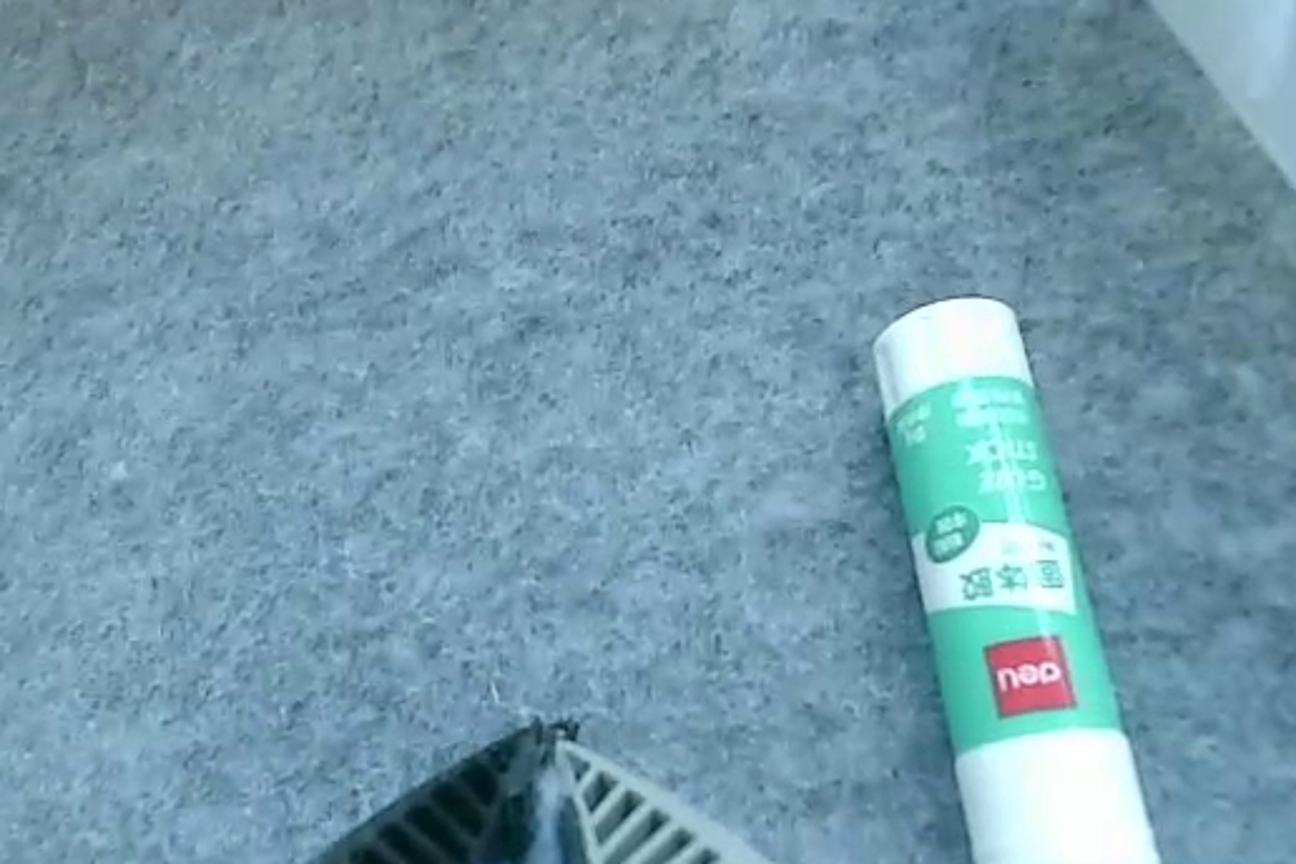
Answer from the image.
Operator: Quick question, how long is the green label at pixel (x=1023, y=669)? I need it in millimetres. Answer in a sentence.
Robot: Based on the photo, the length of the green label at pixel (x=1023, y=669) is estimated at 45 mm.
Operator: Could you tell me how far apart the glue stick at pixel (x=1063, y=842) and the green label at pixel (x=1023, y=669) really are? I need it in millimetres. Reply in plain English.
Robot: Straight-line distance, the glue stick at pixel (x=1063, y=842) to the green label at pixel (x=1023, y=669): 20 mm.
